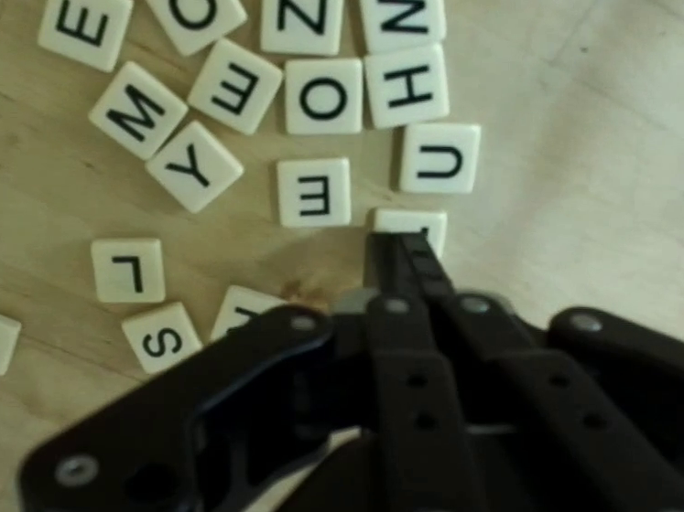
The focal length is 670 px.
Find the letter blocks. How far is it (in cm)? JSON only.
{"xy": [323, 98], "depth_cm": 16.5}
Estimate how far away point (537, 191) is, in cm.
17.8
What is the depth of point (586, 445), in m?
0.08
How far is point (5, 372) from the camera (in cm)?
20.0
